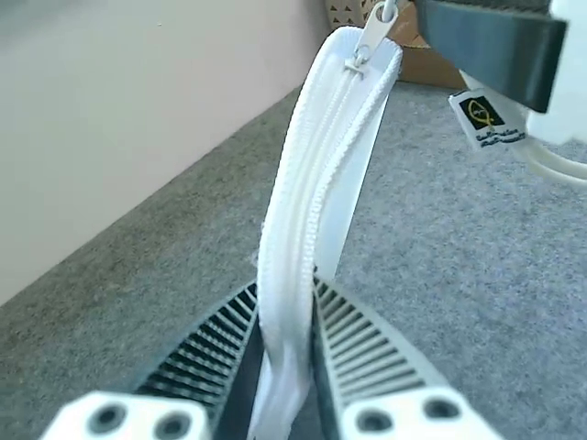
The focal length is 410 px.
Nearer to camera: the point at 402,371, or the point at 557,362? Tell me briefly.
The point at 402,371 is nearer the lens.
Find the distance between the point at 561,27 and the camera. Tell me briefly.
8.7 centimeters, roughly.
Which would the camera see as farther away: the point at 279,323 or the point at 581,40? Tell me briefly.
My answer is the point at 279,323.
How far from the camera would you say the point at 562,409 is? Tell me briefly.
23.4 centimeters from the camera.
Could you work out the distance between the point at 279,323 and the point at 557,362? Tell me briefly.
approx 22.3 centimeters
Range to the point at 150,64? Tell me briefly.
About 45.4 centimeters from the camera.
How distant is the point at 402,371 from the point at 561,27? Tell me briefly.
8.0 centimeters
